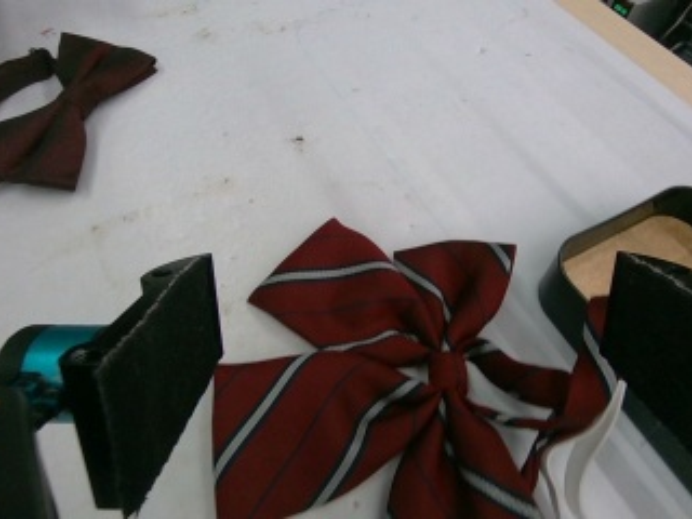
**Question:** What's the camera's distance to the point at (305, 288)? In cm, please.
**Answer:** Its depth is about 21.4 centimeters.

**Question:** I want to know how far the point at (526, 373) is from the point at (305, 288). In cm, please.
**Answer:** Estimated: 9.9 centimeters.

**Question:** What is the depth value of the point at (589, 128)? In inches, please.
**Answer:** It's about 11.3 inches away.

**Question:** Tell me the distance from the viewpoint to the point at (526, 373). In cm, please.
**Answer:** 17.4 centimeters, roughly.

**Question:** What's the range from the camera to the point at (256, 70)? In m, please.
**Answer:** It's about 0.313 meters away.

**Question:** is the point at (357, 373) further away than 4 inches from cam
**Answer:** Yep.

